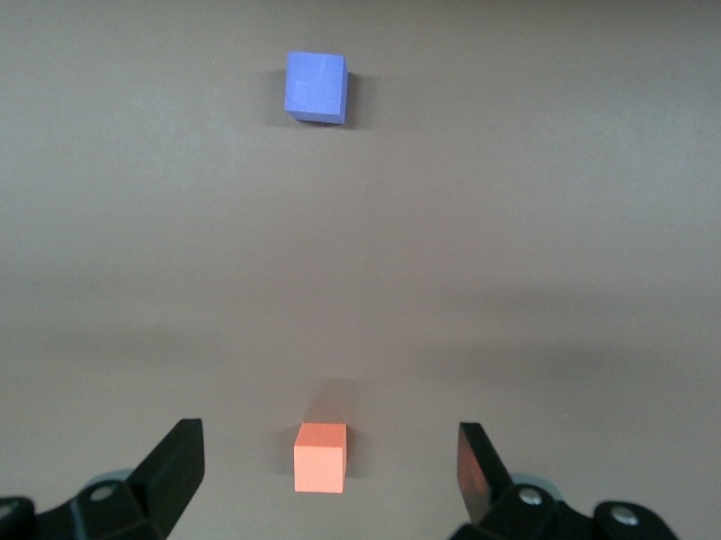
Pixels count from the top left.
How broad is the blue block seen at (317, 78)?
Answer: About 2.5 in, judging by the image.
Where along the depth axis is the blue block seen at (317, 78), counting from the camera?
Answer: Maybe 17.8 in.
